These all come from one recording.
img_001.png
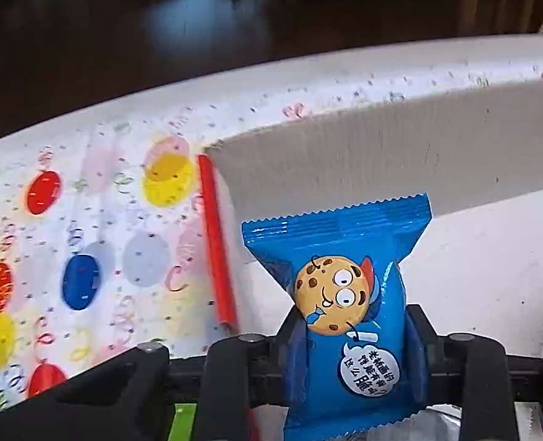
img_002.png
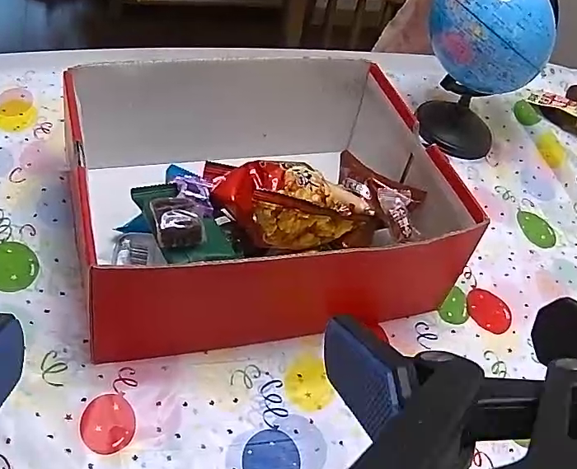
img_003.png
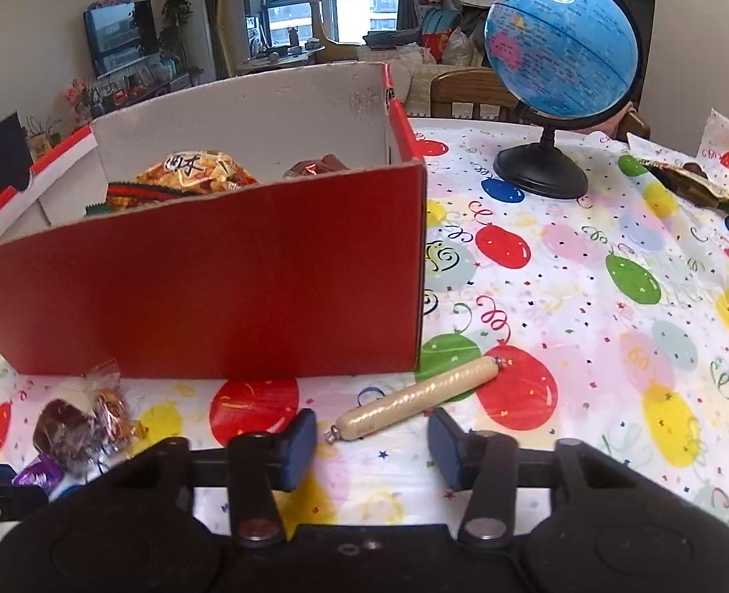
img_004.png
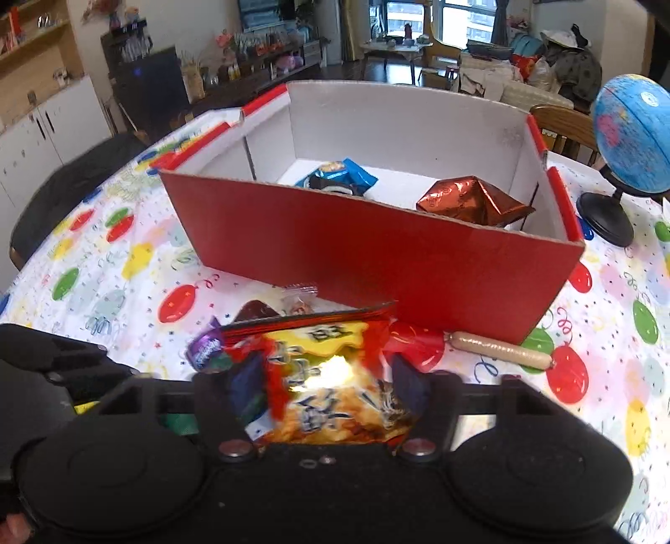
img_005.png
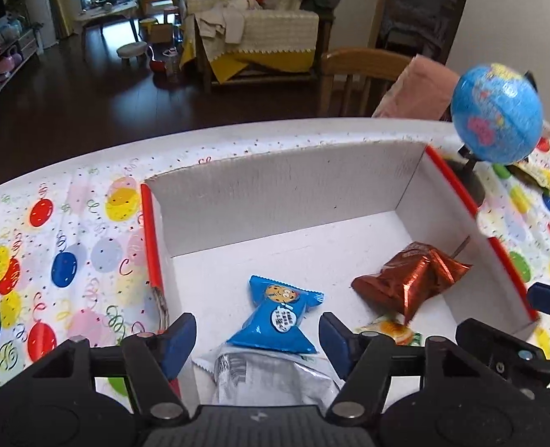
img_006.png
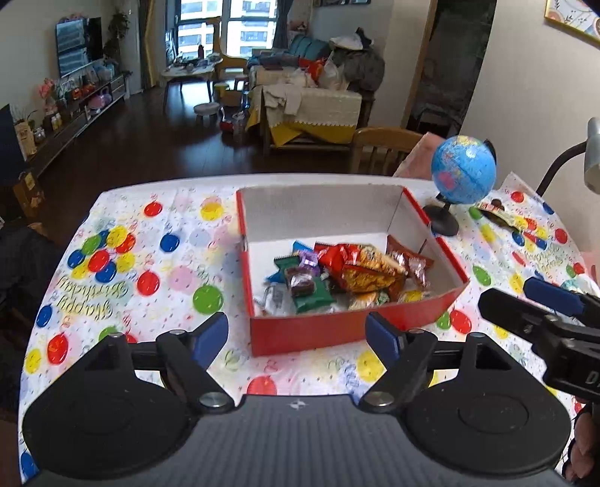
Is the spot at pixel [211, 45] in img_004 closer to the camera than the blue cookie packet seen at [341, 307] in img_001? no
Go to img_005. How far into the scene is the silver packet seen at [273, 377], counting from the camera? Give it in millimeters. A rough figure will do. 218
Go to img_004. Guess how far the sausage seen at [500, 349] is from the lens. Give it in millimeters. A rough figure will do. 194
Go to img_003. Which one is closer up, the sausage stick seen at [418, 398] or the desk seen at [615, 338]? sausage stick
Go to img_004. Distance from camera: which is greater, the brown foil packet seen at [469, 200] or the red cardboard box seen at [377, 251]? brown foil packet
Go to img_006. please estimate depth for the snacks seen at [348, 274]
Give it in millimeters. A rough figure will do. 344
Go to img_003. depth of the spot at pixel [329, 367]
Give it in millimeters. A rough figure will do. 182
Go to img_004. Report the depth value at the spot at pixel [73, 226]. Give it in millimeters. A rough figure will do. 372
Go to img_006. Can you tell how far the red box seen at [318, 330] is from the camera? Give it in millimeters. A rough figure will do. 299
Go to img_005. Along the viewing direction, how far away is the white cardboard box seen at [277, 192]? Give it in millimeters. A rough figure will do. 288
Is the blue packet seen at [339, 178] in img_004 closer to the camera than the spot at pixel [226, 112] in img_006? yes
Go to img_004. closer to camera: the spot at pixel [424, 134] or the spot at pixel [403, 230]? spot at pixel [403, 230]
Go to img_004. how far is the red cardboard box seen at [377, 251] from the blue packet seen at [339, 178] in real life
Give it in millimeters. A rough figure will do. 141
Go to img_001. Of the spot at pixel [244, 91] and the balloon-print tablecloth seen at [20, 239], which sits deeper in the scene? spot at pixel [244, 91]
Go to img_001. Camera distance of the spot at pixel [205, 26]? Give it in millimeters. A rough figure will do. 1923
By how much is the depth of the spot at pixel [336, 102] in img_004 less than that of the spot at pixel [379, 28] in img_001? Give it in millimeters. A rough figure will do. 1401
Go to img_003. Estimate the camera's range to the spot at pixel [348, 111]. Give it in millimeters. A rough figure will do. 293
